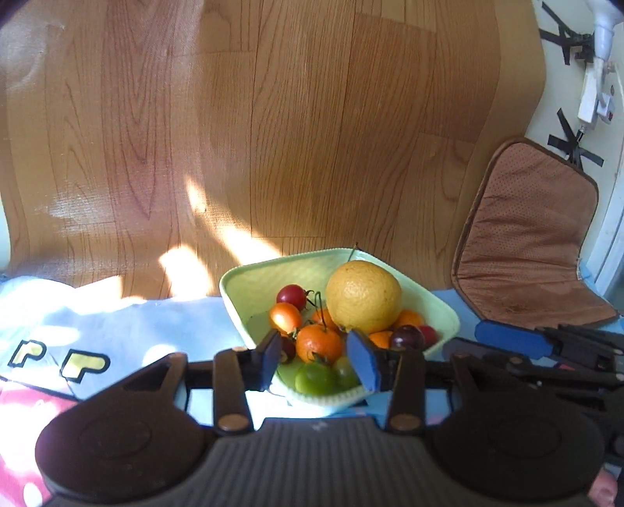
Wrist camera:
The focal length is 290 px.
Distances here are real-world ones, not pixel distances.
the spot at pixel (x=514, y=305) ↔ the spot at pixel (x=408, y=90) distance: 30.6 cm
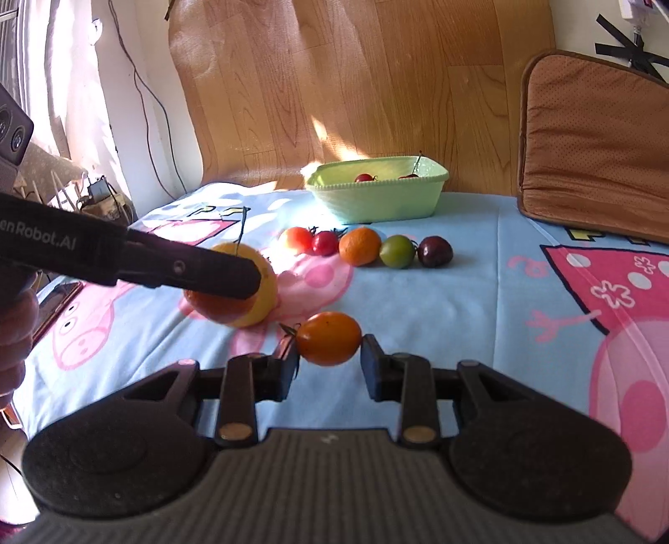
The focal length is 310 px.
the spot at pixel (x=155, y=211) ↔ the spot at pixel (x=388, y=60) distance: 54.6 cm
